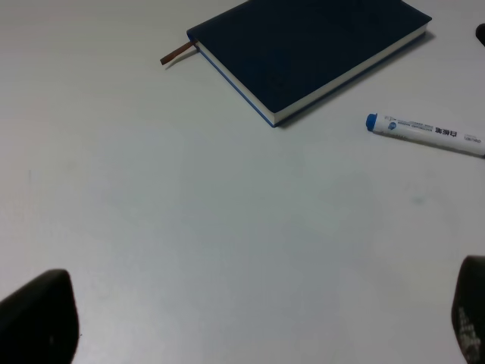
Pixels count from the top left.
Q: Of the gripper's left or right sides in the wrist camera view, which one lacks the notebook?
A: Left.
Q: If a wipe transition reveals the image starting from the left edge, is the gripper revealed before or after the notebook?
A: Before.
